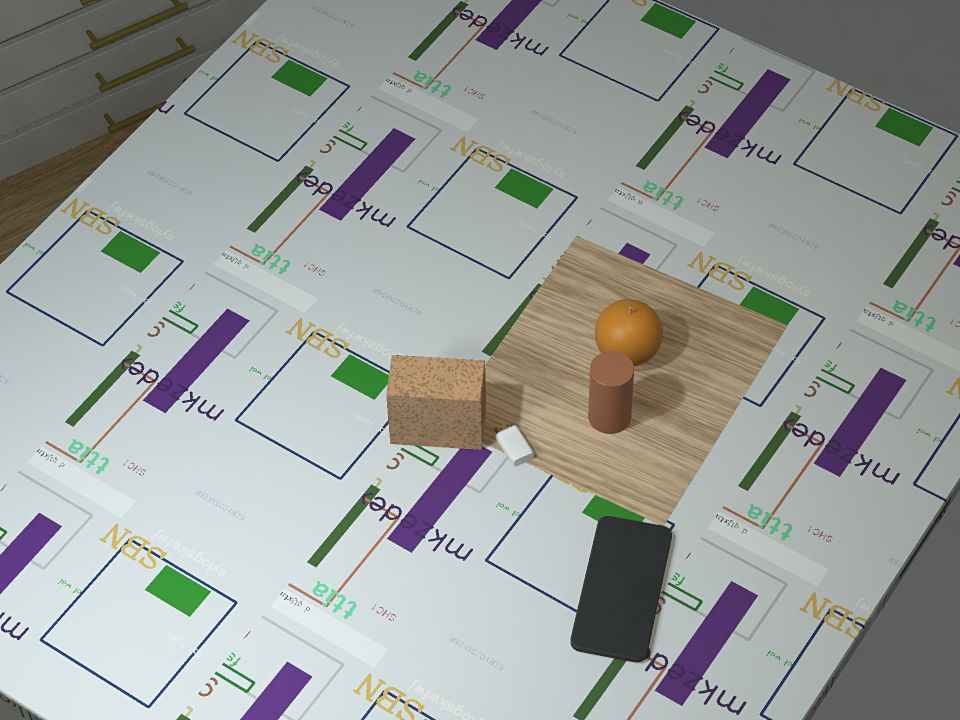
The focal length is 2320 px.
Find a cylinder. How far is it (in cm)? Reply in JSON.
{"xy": [610, 392], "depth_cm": 233.8}
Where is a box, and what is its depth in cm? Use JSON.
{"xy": [436, 402], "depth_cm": 232.6}
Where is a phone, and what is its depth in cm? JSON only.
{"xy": [621, 589], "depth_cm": 227.5}
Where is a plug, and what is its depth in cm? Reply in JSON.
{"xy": [513, 444], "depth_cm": 237.5}
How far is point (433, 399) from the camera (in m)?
2.322
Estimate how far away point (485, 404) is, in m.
2.399
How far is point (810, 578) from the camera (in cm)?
228.9
